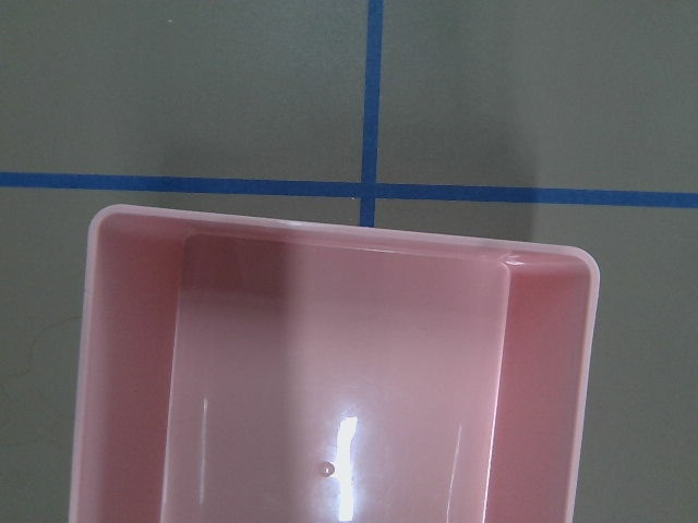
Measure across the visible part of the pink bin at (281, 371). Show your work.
Actual span ≈ 24.5 cm
Edges: (80, 362), (583, 398)
Span in the image = sqrt((583 - 80)^2 + (398 - 362)^2) = 504 px
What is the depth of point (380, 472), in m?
0.343
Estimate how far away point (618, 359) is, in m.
0.342
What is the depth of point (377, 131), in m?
0.338
